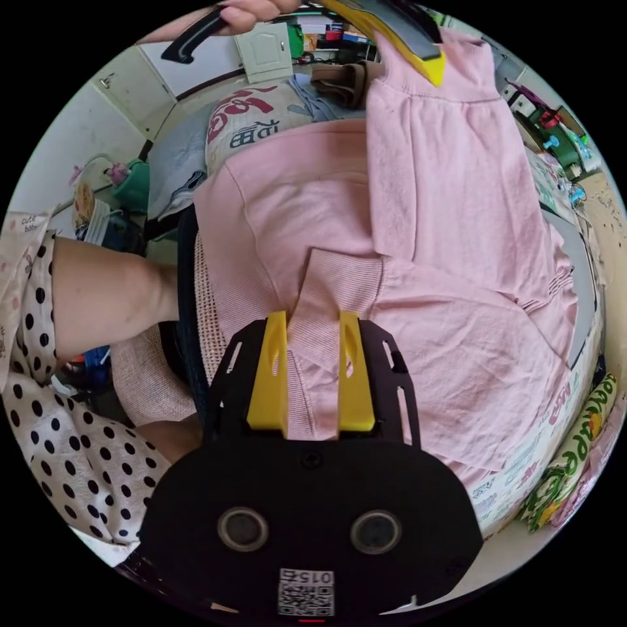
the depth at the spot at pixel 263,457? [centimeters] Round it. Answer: About 4 centimeters.
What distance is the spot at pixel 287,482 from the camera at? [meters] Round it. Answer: About 0.04 meters.
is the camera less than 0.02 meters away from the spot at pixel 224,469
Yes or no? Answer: No.
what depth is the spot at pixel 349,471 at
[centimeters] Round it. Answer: About 4 centimeters.
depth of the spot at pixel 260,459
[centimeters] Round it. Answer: About 4 centimeters.
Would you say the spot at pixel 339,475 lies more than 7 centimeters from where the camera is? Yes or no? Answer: No.
